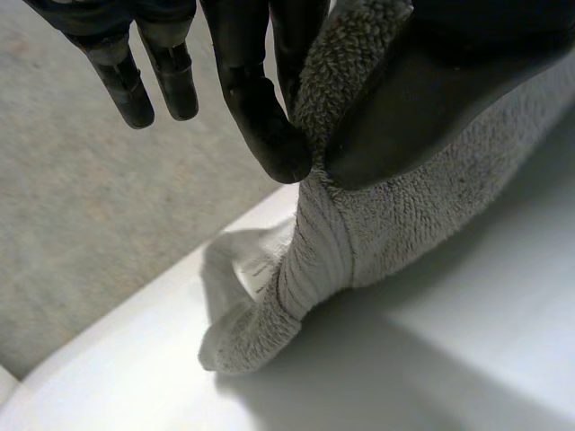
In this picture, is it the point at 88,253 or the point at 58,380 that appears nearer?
the point at 58,380

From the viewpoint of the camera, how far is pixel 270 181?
0.674m

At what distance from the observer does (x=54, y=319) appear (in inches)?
22.60

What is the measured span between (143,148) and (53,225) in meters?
0.187

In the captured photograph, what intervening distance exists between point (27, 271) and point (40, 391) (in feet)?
0.629

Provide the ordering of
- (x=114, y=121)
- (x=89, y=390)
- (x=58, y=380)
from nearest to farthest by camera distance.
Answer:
(x=89, y=390) → (x=58, y=380) → (x=114, y=121)

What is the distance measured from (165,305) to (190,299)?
2.20 inches

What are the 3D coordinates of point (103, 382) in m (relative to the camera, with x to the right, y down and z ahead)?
(-0.204, 0.181, 0.386)

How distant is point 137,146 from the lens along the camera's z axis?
0.587 metres

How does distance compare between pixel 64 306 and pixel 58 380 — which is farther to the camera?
pixel 64 306

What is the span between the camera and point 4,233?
538 millimetres

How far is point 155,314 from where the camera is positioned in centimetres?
47.5

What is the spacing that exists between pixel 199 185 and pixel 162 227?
3.85 inches

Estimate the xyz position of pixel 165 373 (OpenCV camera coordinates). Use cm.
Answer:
(-11.5, 14.5, 32.9)

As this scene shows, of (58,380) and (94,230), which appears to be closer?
(58,380)

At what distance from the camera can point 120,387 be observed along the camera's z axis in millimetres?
354

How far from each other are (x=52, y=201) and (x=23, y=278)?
0.429 feet

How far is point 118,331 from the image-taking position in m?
0.497

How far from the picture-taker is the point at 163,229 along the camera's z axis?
616 millimetres

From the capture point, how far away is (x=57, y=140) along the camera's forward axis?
547mm

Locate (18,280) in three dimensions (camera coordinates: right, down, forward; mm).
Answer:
(-426, 98, 551)

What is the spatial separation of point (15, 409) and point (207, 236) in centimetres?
35.4

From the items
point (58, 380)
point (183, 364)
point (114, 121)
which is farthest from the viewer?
point (114, 121)
